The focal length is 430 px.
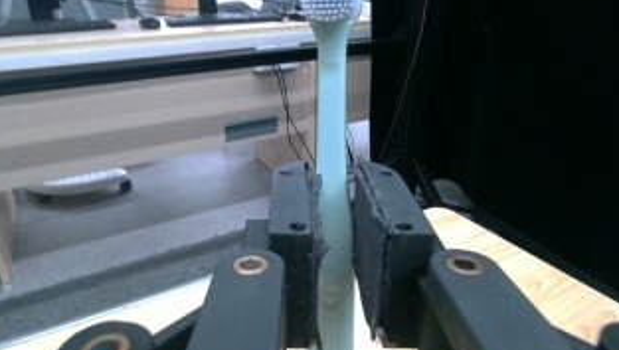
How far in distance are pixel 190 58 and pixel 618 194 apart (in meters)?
1.158

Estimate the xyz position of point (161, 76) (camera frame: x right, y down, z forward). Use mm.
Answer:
(-376, -250, 1066)

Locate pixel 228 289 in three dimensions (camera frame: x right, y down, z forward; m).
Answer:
(-0.012, 0.017, 0.064)

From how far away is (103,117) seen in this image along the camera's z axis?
4.408 ft

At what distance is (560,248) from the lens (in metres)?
1.309

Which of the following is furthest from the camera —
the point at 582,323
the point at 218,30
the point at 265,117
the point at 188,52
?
the point at 265,117

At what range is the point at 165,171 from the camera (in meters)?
2.172

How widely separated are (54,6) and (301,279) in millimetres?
1877

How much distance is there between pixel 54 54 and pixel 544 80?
4.336 ft

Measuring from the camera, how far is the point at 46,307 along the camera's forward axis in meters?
1.299

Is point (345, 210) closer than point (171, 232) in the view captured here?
Yes

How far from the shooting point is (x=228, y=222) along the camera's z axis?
1739 millimetres

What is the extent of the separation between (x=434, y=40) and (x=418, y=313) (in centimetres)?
145.1

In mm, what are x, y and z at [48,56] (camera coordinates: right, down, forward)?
(-643, -292, 1019)

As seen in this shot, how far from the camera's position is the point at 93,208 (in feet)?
5.991

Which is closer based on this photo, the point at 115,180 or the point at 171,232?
the point at 171,232

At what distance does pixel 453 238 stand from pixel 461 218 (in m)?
0.053

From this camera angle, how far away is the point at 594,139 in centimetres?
115.6

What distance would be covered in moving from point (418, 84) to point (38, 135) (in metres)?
1.218

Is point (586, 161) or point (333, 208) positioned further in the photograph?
point (586, 161)

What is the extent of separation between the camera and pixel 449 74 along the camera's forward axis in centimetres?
147.9

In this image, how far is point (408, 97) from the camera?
1.464m

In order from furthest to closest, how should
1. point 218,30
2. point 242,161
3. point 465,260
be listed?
point 242,161
point 218,30
point 465,260
